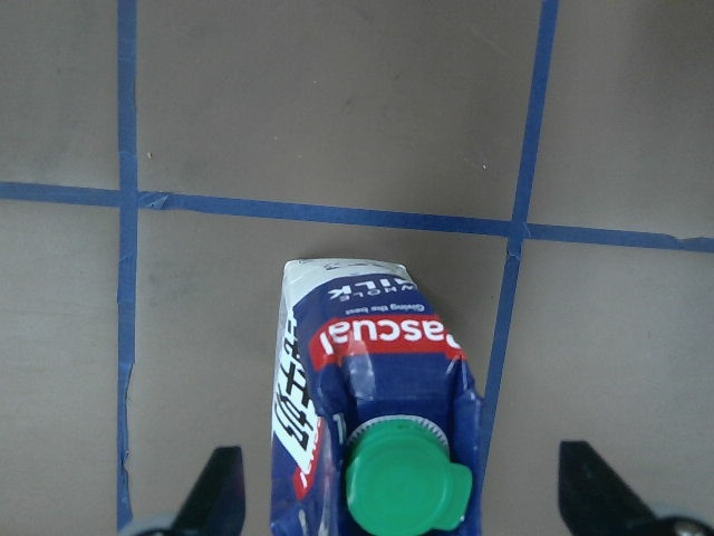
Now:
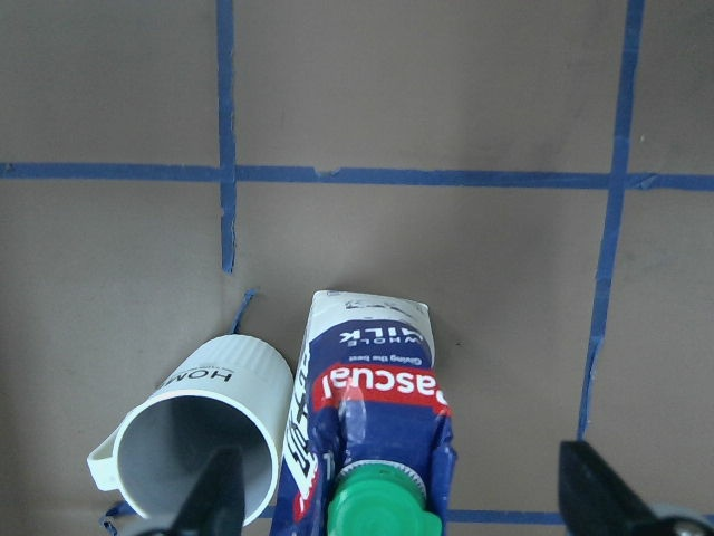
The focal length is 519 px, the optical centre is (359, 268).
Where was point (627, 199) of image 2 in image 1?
[141, 219]
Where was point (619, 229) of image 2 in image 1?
[137, 250]
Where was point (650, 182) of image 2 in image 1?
[164, 202]
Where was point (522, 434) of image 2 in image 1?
[57, 465]
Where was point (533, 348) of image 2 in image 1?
[57, 374]
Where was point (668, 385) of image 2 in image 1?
[211, 416]
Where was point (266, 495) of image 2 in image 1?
out of view
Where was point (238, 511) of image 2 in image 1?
on the gripper
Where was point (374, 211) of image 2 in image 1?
out of view
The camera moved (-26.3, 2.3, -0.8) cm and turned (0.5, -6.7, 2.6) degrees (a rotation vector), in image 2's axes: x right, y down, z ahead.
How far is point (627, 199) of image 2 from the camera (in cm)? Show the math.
In image 1: (141, 219)
Lens distortion: small
Corrected for the turn = (141, 219) rotated by (-0.5, 6.7, -2.6) degrees = (208, 234)
Disparity in x = 208 - 627 = -419 px
Pixels from centre = 208 - 359 = -151 px
Depth = (focal length * move right - pixels from centre * move ahead) / disparity = (519 * (-26.3) - (-151) * (-0.8)) / (-419) = (-13649.7 - 120.8) / (-419) = -13770.5 / (-419) = 32.9 cm
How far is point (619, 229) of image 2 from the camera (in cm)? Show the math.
In image 1: (137, 250)
Lens distortion: small
Corrected for the turn = (137, 250) rotated by (-0.5, 6.7, -2.6) degrees = (205, 264)
Disparity in x = 205 - 619 = -414 px
Pixels from centre = 205 - 359 = -154 px
Depth = (focal length * move right - pixels from centre * move ahead) / disparity = (519 * (-26.3) - (-154) * (-0.8)) / (-414) = (-13649.7 - 123.2) / (-414) = -13772.9 / (-414) = 33.3 cm
